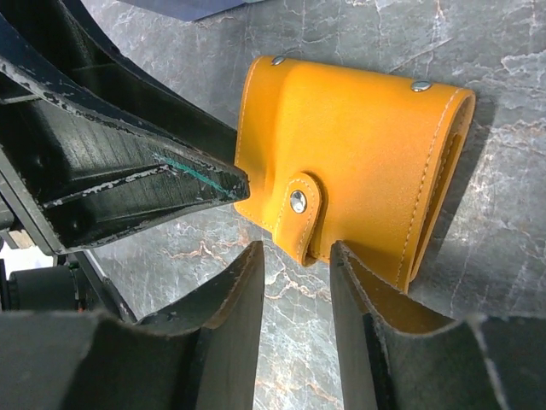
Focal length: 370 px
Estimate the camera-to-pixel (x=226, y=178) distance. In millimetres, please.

162

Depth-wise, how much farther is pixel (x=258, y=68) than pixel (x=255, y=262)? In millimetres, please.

53

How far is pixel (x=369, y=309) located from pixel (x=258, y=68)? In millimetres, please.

130

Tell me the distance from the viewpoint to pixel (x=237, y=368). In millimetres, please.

86

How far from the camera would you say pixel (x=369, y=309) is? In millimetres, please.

78

